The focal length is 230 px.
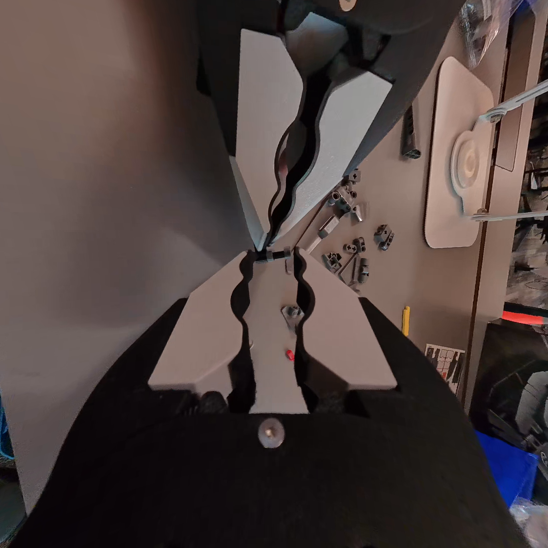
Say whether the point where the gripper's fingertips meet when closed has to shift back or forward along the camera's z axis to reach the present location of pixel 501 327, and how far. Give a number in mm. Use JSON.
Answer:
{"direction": "forward", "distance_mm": 301}

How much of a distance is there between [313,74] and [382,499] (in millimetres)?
152

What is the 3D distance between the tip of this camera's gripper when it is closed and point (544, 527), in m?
0.592

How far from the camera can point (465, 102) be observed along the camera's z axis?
1.004ft

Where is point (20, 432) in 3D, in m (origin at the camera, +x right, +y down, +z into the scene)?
(-0.131, 0.082, 0.119)

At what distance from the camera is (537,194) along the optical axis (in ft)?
9.837

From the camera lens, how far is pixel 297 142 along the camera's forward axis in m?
0.149

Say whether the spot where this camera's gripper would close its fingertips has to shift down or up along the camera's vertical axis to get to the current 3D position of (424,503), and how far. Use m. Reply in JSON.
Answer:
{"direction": "down", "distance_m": 0.055}

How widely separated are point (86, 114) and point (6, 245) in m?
0.075

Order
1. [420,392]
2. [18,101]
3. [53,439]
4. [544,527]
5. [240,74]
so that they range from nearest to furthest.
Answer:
[420,392] → [240,74] → [18,101] → [53,439] → [544,527]

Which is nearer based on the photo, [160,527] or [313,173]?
[160,527]

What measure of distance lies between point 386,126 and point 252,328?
0.502ft

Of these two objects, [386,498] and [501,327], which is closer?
[386,498]

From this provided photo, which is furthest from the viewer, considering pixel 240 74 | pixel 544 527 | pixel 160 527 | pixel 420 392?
pixel 544 527

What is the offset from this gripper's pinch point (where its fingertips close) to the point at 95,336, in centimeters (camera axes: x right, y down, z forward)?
(-10.2, 5.0, -2.2)

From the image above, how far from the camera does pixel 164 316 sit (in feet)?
0.275

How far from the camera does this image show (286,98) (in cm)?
9.1

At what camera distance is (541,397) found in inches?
15.71

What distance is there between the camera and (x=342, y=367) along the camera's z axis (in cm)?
6.7

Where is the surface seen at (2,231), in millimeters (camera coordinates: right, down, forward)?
(-126, -20, 107)

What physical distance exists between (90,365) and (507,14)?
56.9 cm

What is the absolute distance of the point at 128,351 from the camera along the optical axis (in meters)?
0.071

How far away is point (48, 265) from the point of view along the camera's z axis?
117 mm

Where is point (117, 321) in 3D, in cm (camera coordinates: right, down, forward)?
(-9.2, 2.8, 13.5)

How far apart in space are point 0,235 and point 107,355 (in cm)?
7.7

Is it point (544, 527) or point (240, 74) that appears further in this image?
point (544, 527)

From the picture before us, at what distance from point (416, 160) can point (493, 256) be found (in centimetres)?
32.2
